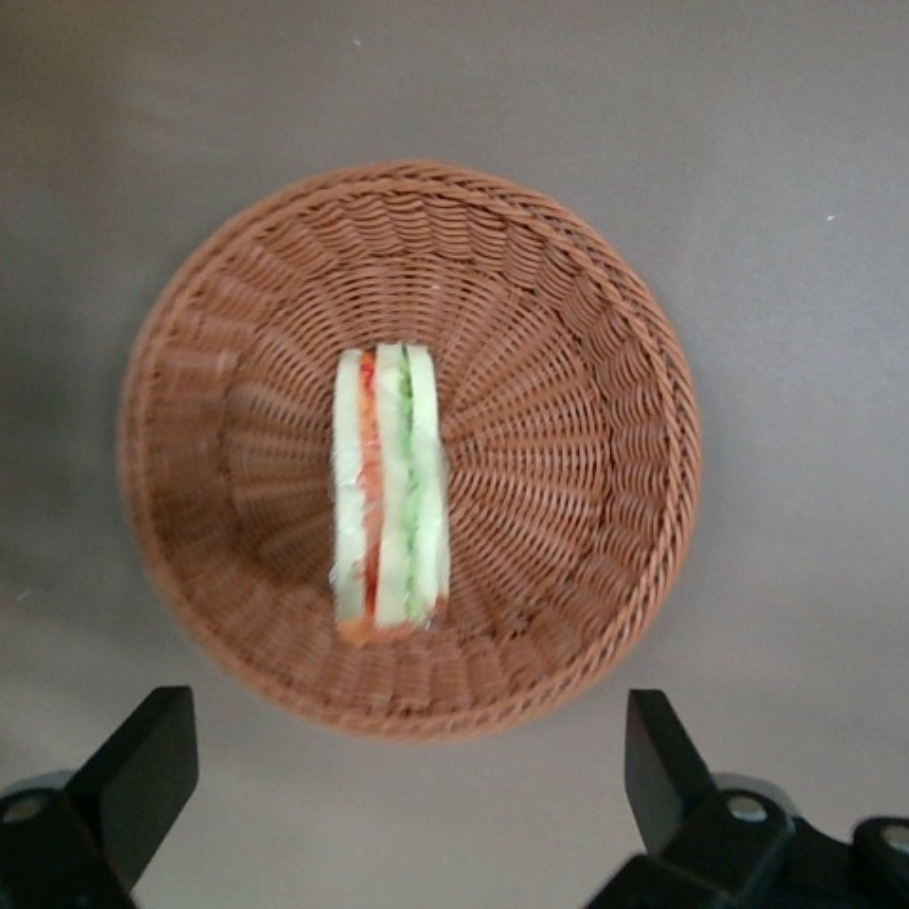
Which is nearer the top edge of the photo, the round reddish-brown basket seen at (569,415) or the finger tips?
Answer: the round reddish-brown basket seen at (569,415)
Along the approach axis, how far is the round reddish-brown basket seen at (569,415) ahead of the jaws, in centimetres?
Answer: around 24.9 cm
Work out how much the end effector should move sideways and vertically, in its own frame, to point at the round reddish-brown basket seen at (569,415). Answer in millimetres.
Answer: right by 67 mm / up by 38 mm
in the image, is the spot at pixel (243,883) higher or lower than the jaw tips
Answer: lower
